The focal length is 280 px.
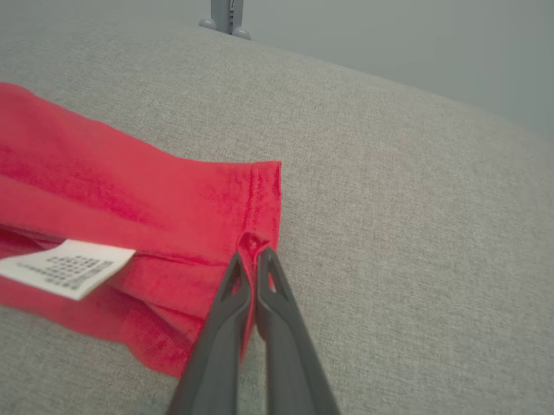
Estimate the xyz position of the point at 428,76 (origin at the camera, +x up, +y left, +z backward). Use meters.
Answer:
(0.237, -0.274, -0.562)

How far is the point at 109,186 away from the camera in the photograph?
132 mm

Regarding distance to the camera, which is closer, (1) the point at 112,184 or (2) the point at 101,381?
(2) the point at 101,381

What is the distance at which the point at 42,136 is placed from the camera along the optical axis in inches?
5.43

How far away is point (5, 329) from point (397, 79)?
64.9cm

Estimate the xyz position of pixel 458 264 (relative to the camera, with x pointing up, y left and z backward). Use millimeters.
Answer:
(-34, -105, -172)

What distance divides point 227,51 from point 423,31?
16.04 inches

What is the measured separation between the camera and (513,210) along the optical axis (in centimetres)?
21.5

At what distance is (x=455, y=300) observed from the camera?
0.514 ft

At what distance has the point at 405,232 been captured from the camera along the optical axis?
0.178m

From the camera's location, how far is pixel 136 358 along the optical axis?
0.106 meters

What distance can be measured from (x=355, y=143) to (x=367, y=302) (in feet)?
0.394

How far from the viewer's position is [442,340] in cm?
14.1

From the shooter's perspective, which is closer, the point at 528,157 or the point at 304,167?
the point at 304,167

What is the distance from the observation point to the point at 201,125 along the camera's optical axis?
7.58 inches

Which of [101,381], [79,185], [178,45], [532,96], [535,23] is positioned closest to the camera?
[101,381]

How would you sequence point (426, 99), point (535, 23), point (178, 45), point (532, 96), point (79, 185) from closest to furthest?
point (79, 185) < point (178, 45) < point (426, 99) < point (535, 23) < point (532, 96)

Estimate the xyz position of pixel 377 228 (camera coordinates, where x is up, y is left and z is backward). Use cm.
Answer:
(-1.3, -5.9, -17.4)

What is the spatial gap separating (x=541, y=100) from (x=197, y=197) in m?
0.672

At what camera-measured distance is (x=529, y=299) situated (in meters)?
0.170

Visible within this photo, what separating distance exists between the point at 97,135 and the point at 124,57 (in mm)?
108

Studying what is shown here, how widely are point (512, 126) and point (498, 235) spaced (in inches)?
6.71

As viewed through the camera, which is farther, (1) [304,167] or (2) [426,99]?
(2) [426,99]
